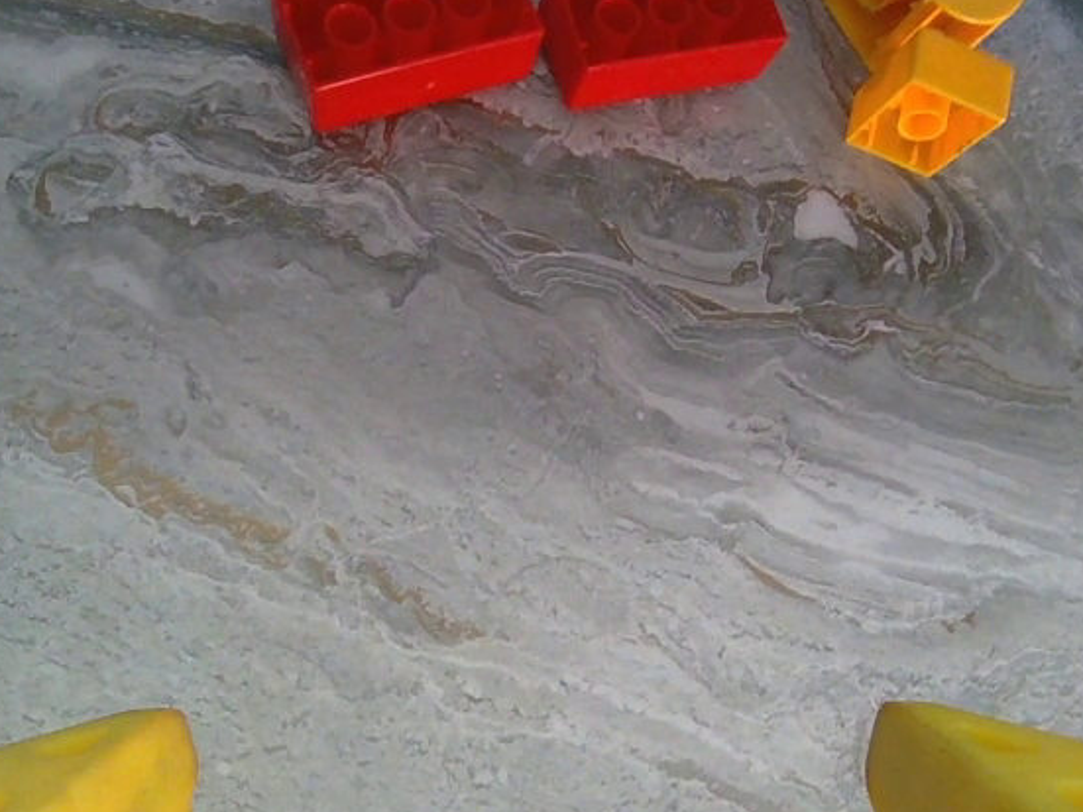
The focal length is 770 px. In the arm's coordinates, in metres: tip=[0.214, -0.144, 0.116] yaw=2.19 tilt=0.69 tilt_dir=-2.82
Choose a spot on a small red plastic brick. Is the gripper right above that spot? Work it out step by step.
Small red plastic brick: pixel (618, 42)
Going straight down, the gripper lands at: (433, 685)
Gap right in the image: about 0.044 m
Gap up in the image: about 0.171 m
Image right, in the arm's axes = (cos(yaw), sin(yaw)) = (cos(2.19), sin(2.19)) = (-0.580, 0.814)
Image up, in the arm's axes = (-sin(yaw), cos(yaw)) = (-0.814, -0.580)
Move = gap right * image right + gap up * image up = 0.044 * (-0.580, 0.814) + 0.171 * (-0.814, -0.580) = (-0.165, -0.063) m
Goal = tip + move = (0.214, -0.144) + (-0.165, -0.063) = (0.049, -0.207) m
Length of the move = sqrt((-0.165)^2 + (-0.063)^2) = 0.177 m
Lined up (within 0.02 m)? 0.177 >= 0.02, so no
